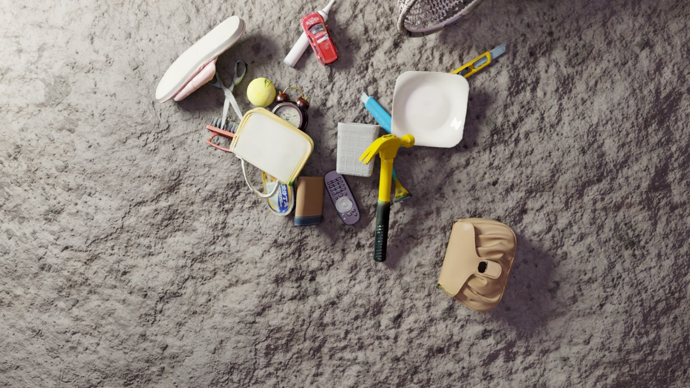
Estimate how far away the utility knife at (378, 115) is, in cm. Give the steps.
Edges: (361, 96), (391, 127)
Real size across the view: about 9.9 cm
Size in the image = sqrt((391 - 361)^2 + (127 - 96)^2) = 43 px
Focal length: about 490 px
Depth = focal length * real size / size in the image = 490 * 9.9 / 43 = 112.8 cm
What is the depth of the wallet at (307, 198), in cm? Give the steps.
Edges: (311, 176), (307, 225)
Real size across the view: about 11.3 cm
Size in the image = sqrt((311 - 307)^2 + (225 - 176)^2) = 49 px
Depth = focal length * real size / size in the image = 490 * 11.3 / 49 = 113.0 cm
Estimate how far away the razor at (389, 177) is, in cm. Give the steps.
Edges: (381, 152), (380, 200)
Real size across the view: about 11.2 cm
Size in the image = sqrt((381 - 380)^2 + (200 - 152)^2) = 48 px
Depth = focal length * real size / size in the image = 490 * 11.2 / 48 = 114.3 cm
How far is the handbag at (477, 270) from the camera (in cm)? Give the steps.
Edges: (491, 219), (468, 307)
Real size across the view: about 20.4 cm
Size in the image = sqrt((491 - 468)^2 + (307 - 219)^2) = 91 px
Depth = focal length * real size / size in the image = 490 * 20.4 / 91 = 109.8 cm
